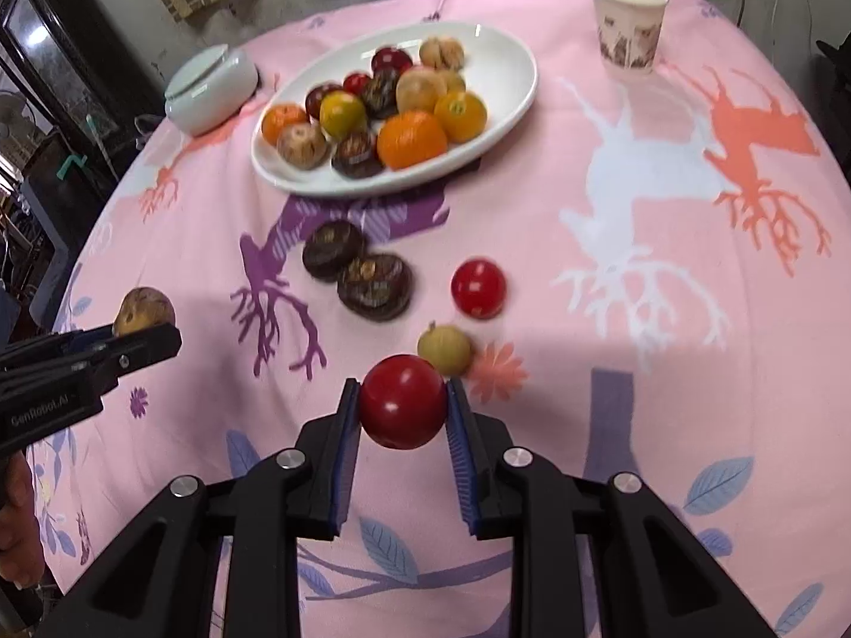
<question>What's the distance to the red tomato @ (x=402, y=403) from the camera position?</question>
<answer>0.104m.</answer>
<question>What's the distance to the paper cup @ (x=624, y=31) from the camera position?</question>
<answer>0.203m.</answer>
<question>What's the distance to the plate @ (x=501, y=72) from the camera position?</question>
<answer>0.272m.</answer>
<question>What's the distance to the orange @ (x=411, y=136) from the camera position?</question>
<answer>0.217m.</answer>
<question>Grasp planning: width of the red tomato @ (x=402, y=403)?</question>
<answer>0.027m.</answer>
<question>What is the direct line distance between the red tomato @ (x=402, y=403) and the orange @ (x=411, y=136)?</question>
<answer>0.174m.</answer>
